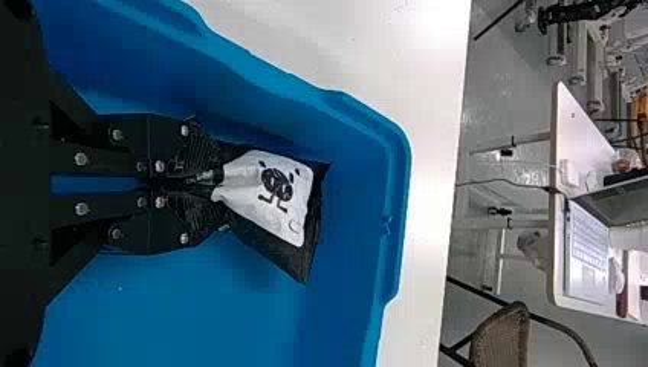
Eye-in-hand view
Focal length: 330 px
Question: Relative to the camera, is the spot at (483, 173) farther off than the spot at (532, 130)?
A. No B. Yes
Answer: A

Question: What's the depth of the spot at (457, 323) in this frame?
A. 0.859 m B. 1.758 m
Answer: B

Question: how far away is the spot at (595, 158) from the spot at (407, 64)
A. 1.031 m B. 0.474 m C. 4.878 m D. 2.243 m
Answer: A

